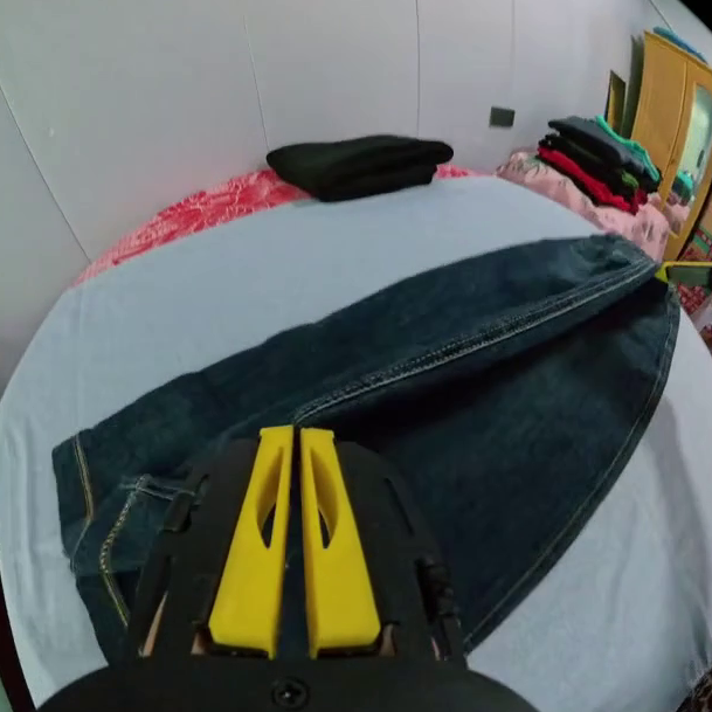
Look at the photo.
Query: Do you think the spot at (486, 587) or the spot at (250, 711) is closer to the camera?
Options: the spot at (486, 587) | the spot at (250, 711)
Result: the spot at (250, 711)
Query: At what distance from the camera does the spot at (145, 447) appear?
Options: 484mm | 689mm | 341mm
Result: 341mm
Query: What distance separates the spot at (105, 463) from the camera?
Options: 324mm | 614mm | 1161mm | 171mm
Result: 324mm
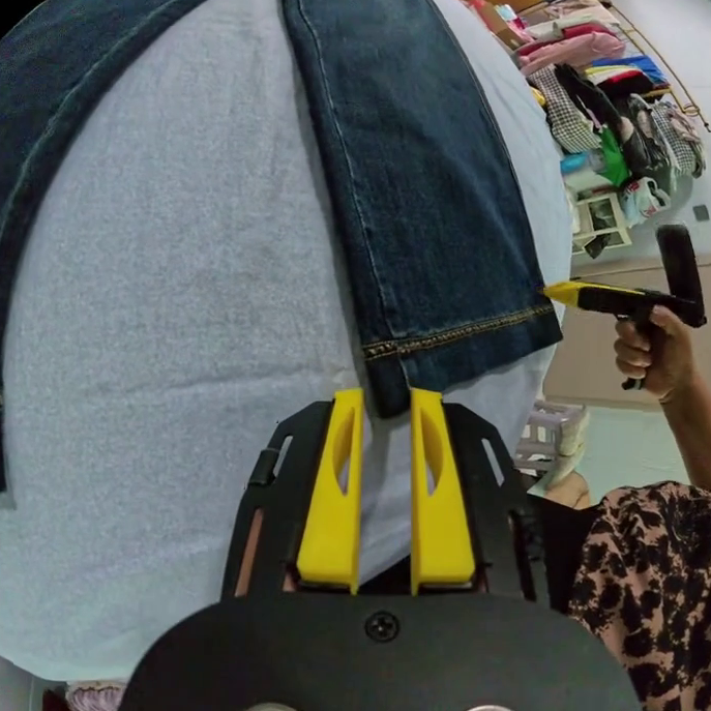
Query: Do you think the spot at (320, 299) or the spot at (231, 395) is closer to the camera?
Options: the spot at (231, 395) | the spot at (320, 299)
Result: the spot at (231, 395)
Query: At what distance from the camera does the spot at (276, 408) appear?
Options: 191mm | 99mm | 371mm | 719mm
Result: 191mm
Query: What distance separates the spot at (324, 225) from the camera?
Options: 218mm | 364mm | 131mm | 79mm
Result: 218mm
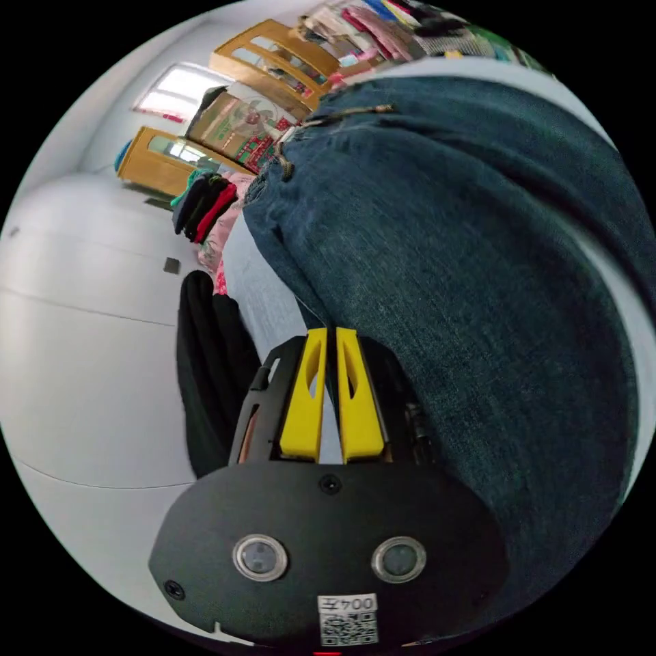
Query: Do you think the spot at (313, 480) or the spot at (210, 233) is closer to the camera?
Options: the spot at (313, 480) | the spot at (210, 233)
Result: the spot at (313, 480)
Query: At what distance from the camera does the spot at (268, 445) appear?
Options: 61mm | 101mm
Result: 61mm
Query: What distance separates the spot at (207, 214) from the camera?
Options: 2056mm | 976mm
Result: 976mm
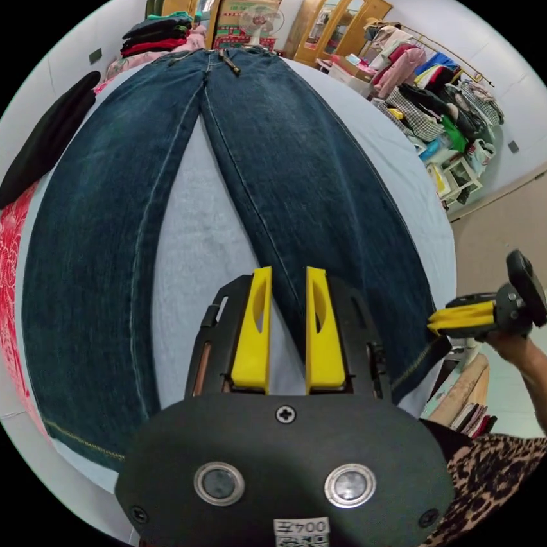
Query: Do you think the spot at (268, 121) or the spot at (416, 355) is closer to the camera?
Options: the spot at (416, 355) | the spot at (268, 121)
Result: the spot at (416, 355)
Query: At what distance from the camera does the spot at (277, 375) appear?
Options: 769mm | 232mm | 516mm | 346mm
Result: 232mm
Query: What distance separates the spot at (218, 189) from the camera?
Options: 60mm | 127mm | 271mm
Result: 271mm
